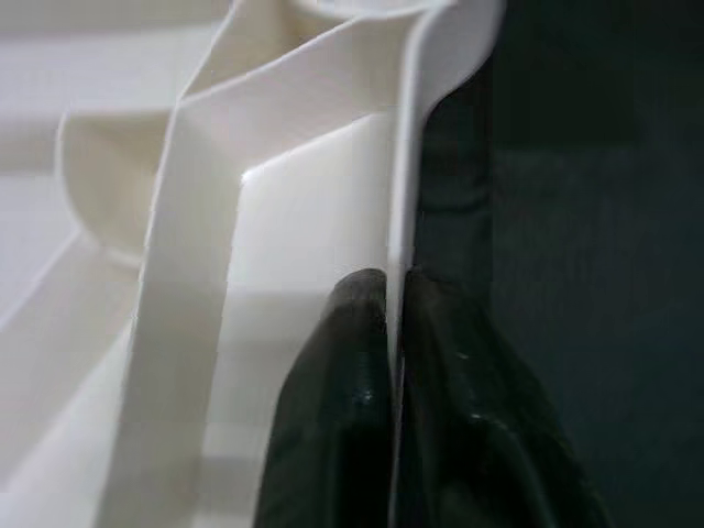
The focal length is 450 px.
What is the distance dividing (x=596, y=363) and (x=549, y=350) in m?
0.01

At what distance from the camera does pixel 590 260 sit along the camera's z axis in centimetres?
11.5

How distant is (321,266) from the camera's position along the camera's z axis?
4.88 inches

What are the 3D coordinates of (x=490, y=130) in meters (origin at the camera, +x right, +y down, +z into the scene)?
(0.038, -0.037, 0.126)

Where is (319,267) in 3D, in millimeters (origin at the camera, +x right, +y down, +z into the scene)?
(-10, 2, 124)

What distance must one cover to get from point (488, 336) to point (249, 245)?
86 mm

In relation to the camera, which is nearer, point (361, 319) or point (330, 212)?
point (361, 319)

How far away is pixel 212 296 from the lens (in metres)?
0.13

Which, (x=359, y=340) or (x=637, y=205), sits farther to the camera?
(x=637, y=205)

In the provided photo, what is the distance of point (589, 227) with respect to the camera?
117mm

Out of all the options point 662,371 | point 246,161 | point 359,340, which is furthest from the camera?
point 246,161

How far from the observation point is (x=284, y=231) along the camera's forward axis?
13.4cm

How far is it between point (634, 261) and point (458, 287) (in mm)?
59

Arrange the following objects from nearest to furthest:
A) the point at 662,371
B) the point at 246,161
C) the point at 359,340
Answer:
the point at 359,340 → the point at 662,371 → the point at 246,161

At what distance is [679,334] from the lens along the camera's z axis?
0.11 metres

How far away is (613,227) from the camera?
0.12 meters

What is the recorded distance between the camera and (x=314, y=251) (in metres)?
0.13

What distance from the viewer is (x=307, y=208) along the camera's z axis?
5.21 inches

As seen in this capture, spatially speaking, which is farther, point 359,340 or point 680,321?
point 680,321

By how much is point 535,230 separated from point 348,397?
0.268 feet

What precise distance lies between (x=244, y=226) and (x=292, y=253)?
0.02m

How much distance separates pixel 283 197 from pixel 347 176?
0.02 meters

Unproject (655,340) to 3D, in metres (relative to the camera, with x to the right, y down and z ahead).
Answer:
(0.072, 0.019, 0.107)
